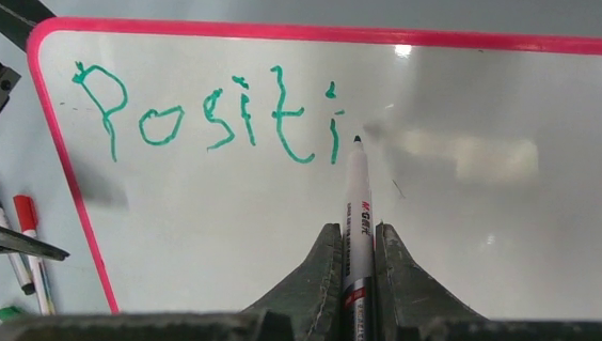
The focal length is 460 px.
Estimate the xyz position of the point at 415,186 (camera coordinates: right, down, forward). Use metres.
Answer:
(0.052, 0.007, 0.203)

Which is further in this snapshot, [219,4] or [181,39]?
[219,4]

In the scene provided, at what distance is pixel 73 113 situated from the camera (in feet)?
0.817

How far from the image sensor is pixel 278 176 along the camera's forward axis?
0.224 metres

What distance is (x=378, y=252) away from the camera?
4.36 inches

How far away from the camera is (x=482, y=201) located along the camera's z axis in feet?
0.641

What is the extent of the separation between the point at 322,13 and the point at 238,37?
0.317 metres

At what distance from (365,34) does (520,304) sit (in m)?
0.148

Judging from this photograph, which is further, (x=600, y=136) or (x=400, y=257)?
(x=600, y=136)

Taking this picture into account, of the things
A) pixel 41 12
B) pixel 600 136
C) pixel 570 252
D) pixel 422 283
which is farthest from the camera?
pixel 41 12

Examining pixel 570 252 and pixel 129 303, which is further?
pixel 129 303

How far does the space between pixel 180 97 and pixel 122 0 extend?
0.415m

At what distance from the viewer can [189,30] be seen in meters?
0.207

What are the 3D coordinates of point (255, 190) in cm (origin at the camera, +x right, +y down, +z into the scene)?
(-2.1, 1.0, 23.2)

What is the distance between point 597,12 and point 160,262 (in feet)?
1.450

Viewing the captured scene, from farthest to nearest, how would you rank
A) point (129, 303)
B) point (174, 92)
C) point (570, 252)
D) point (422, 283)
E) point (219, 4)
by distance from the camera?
point (219, 4), point (129, 303), point (174, 92), point (570, 252), point (422, 283)

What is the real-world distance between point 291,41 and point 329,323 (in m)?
0.143

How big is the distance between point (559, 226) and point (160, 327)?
7.76 inches

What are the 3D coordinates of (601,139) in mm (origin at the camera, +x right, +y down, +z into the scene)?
(119, -12, 167)

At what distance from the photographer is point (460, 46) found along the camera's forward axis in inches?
6.72

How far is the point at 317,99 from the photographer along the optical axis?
0.200 meters

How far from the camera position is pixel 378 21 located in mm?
470

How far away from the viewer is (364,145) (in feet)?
0.662
